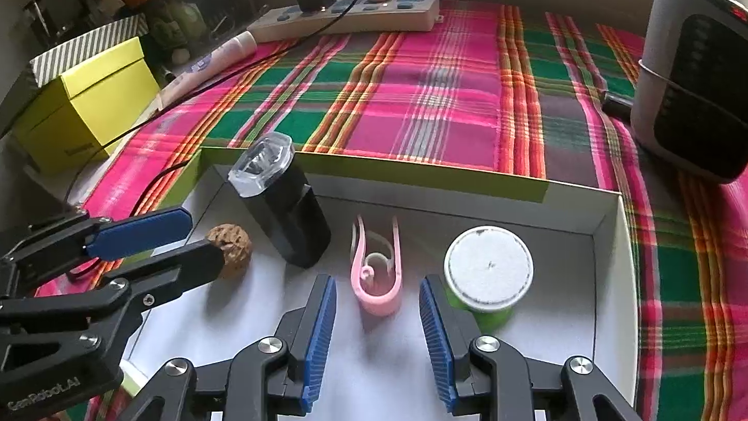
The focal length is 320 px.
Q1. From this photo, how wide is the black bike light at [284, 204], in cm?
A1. 2.7 cm.

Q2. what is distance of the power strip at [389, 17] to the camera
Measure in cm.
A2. 31.1 cm.

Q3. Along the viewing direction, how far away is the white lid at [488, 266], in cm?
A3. 11.1 cm.

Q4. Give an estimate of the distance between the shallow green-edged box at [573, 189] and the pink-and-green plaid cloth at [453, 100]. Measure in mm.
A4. 129 mm.

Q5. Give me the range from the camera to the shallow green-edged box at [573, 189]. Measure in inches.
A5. 4.8 in.

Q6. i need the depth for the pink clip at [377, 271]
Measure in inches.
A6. 5.4 in.

